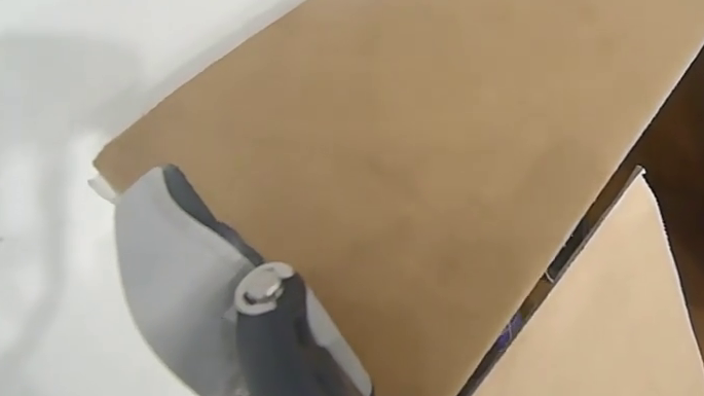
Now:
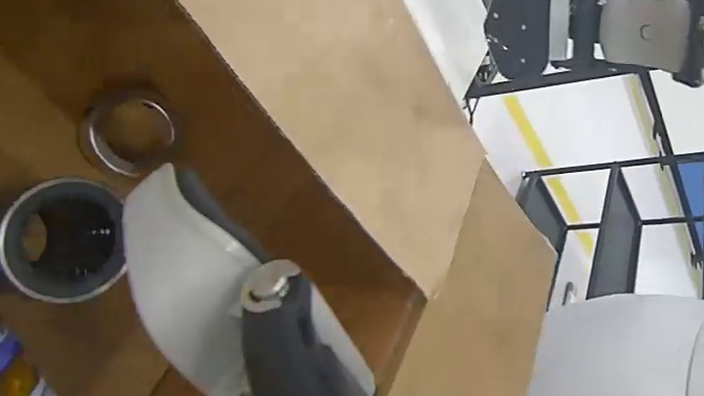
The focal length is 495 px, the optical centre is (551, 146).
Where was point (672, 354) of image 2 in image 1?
out of view
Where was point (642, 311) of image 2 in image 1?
out of view
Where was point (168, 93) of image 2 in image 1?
hidden
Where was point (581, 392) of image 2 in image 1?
out of view
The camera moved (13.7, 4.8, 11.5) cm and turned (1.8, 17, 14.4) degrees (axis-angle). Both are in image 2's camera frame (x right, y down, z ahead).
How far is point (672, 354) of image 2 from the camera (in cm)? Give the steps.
In image 1: out of view, so can't triangulate
Depth by eye: about 41.0 cm
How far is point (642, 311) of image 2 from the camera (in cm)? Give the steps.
In image 1: out of view, so can't triangulate
Depth by eye: about 46.3 cm
